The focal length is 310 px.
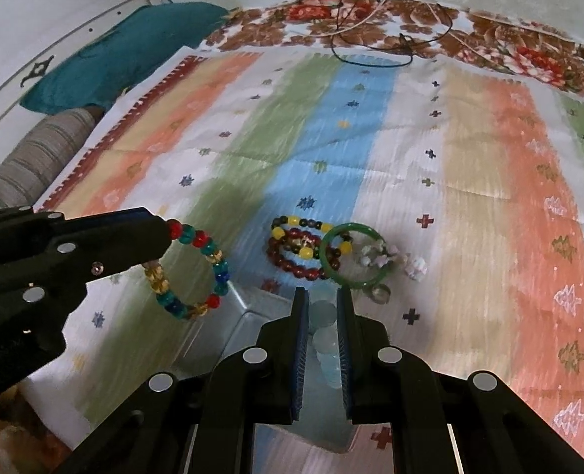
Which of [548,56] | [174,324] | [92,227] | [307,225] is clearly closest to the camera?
[92,227]

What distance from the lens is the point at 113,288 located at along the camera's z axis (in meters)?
0.326

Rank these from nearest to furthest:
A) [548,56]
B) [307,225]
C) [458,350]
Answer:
[458,350], [307,225], [548,56]

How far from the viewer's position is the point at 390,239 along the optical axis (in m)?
0.313

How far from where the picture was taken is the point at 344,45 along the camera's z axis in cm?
63.9

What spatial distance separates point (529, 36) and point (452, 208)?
2.347 ft

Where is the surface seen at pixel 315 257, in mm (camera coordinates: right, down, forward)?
(24, 21, 316)

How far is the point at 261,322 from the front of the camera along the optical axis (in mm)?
277

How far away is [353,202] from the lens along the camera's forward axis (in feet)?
1.153

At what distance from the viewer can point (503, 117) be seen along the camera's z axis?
1.345 ft

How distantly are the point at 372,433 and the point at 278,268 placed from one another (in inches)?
7.39

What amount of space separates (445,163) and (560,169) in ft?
0.688

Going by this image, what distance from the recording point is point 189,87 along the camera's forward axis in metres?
0.631

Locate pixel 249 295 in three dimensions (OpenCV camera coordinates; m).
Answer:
(-0.037, 0.051, 0.262)

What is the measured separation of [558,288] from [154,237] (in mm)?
369

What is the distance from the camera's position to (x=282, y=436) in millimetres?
215

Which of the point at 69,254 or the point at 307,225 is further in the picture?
the point at 307,225

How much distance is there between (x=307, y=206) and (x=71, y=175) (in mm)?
524

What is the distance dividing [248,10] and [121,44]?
17.66 inches

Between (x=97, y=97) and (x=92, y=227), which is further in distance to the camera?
(x=97, y=97)

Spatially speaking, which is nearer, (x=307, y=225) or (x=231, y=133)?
(x=307, y=225)

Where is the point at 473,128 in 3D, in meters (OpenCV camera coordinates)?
(0.283, -0.171, 0.399)

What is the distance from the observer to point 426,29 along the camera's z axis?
61.5cm
